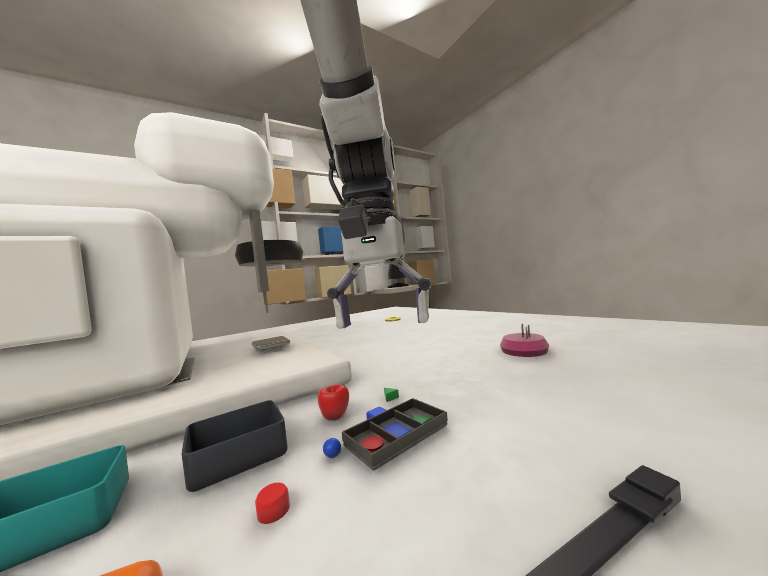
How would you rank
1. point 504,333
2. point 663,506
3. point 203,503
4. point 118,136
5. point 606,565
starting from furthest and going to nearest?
point 118,136 → point 504,333 → point 203,503 → point 663,506 → point 606,565

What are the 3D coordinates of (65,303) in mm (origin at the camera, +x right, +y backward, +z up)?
(-486, -422, -24)

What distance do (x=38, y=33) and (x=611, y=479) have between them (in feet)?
13.603

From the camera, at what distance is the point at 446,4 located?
2227 millimetres

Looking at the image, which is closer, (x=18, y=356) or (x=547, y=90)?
(x=18, y=356)

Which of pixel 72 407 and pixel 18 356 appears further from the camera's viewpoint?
pixel 72 407

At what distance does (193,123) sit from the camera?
64.1 cm

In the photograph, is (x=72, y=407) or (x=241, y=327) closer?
(x=72, y=407)

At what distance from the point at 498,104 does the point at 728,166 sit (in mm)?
2358

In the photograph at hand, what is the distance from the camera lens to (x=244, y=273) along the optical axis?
11.339ft

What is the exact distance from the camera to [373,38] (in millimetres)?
2540

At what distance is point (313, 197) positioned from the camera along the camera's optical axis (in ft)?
9.541

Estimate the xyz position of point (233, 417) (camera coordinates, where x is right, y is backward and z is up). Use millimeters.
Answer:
(-218, -400, -187)

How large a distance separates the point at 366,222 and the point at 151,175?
0.617 metres

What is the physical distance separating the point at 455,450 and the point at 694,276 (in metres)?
3.179

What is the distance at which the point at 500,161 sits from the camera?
11.896 feet

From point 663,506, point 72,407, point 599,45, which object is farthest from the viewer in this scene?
point 599,45

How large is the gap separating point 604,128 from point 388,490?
366.4 cm

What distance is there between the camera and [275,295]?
2698mm

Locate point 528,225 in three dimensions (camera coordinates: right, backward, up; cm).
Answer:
(178.0, -340.4, 77.0)

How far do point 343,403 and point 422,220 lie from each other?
3.687 m

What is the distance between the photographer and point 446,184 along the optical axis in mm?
4446

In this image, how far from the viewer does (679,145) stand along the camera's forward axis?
7.494 ft
